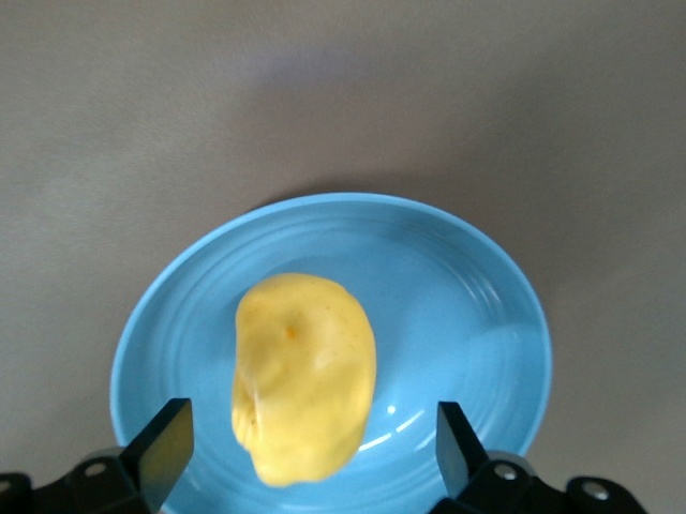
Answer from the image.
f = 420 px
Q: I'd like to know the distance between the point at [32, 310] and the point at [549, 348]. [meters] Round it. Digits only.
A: 0.24
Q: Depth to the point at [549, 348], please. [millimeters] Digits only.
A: 194
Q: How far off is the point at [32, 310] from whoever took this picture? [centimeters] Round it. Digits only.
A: 19
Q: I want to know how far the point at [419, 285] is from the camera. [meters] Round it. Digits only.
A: 0.20
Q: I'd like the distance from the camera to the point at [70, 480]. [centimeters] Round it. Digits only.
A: 10
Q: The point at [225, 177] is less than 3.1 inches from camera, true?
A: No.
